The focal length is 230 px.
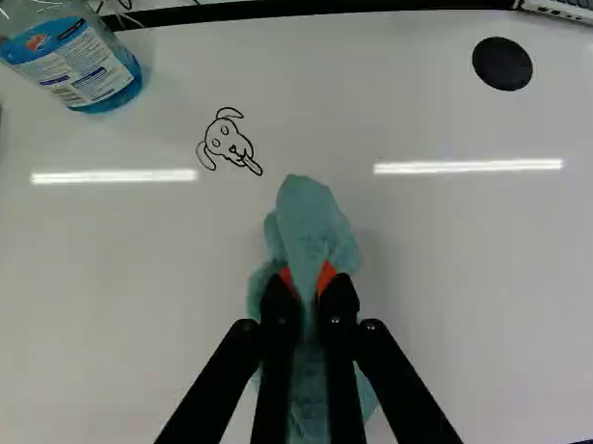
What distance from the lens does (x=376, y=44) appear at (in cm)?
33.2

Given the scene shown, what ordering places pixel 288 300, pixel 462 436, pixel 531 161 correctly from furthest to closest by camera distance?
1. pixel 531 161
2. pixel 462 436
3. pixel 288 300

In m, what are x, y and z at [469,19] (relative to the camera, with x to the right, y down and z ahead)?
(0.260, -0.305, 0.332)

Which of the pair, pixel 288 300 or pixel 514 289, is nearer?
pixel 288 300

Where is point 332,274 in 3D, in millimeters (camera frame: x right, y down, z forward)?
(21, 31, 132)

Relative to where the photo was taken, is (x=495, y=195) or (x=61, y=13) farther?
(x=495, y=195)

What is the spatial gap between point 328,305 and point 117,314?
300 mm

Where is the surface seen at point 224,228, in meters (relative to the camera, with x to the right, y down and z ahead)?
(-0.093, 0.009, 0.302)

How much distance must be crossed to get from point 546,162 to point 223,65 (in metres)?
0.470

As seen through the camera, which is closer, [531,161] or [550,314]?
[550,314]

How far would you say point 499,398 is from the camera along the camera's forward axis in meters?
0.250

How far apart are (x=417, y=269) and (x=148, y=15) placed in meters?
0.537

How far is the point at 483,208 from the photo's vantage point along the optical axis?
0.945 feet

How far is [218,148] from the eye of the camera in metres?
0.320

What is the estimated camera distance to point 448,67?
1.055 feet

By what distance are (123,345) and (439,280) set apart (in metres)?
0.393

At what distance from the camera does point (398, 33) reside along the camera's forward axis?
333 mm

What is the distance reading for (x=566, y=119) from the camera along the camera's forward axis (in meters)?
0.300

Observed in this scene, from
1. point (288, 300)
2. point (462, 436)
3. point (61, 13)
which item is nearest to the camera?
point (288, 300)

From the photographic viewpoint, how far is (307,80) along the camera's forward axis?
32.8cm

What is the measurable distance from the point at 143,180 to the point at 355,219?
28.7cm

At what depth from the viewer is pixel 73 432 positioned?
26.6 cm

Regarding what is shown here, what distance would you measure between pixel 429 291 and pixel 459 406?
0.137 m
